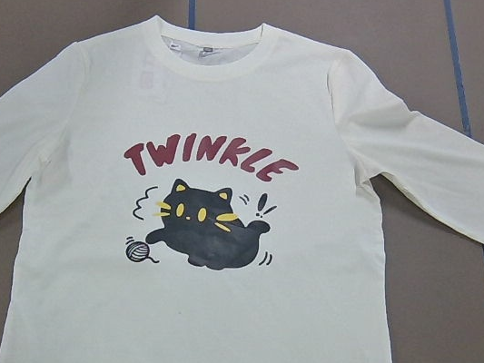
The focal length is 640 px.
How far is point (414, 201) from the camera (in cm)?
87.4
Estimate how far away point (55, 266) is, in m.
0.83
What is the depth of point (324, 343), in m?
0.81
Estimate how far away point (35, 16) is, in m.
0.98
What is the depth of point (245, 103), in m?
0.93
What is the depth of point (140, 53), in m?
0.96
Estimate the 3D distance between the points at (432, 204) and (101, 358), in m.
0.49
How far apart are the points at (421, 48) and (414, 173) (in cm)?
22.3
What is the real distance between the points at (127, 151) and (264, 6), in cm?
33.1
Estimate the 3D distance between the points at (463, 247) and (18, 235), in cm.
60.2
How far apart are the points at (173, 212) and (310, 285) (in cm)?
20.8
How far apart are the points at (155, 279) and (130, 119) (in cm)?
25.1
